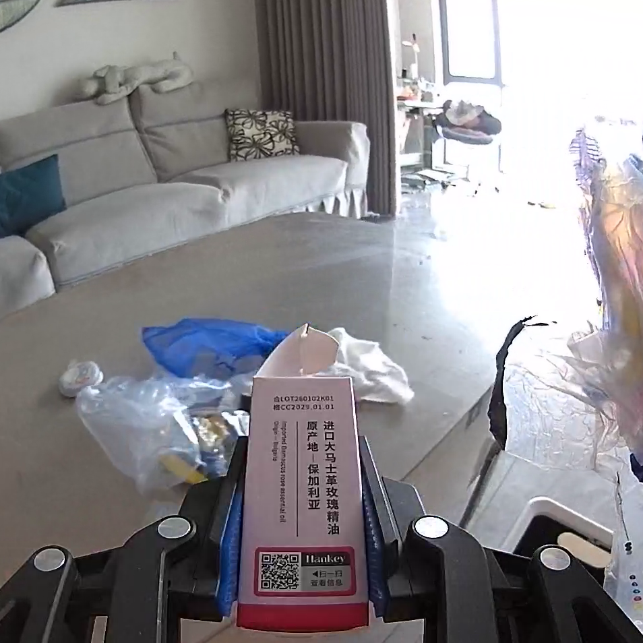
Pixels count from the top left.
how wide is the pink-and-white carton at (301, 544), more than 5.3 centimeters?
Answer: no
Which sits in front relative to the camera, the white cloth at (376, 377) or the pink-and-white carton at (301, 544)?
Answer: the pink-and-white carton
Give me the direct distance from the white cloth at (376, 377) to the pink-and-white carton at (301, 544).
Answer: about 332 millimeters
